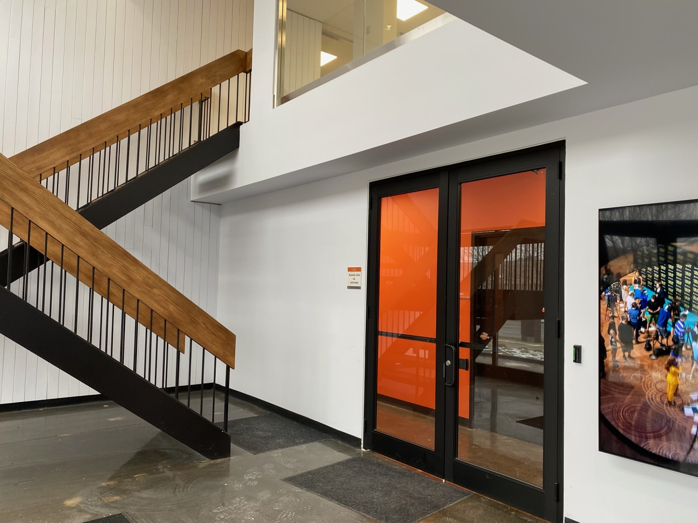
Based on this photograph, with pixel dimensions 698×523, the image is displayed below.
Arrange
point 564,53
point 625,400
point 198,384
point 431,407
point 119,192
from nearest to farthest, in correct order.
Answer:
point 564,53 < point 625,400 < point 431,407 < point 119,192 < point 198,384

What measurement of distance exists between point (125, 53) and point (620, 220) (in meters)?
6.24

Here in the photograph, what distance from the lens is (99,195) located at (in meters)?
6.35

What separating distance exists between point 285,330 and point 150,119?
2806 millimetres

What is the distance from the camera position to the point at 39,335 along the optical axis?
3.68 m

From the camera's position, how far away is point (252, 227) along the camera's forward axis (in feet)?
21.6

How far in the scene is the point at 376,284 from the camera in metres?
4.74

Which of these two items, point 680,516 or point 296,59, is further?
point 296,59

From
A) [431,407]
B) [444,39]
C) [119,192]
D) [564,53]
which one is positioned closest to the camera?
[564,53]

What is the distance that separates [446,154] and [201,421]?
9.90ft

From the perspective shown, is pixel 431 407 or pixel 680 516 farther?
pixel 431 407

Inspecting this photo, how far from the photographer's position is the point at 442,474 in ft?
13.0

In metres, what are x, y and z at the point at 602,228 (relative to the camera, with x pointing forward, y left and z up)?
(3.00, -1.51, 0.20)

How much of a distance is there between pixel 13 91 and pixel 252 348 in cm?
413

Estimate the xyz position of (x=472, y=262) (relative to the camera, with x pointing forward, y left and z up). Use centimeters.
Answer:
(387, -95, -1)

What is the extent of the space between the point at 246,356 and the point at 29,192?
11.7 ft

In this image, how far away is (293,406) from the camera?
566 centimetres

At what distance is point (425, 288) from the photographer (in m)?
4.26

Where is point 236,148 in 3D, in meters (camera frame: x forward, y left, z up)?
(5.83, 1.30, 1.31)

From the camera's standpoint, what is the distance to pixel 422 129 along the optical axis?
3.63 metres

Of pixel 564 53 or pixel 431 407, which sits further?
pixel 431 407

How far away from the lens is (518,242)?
3582 mm

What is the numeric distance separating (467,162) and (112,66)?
4.99 meters
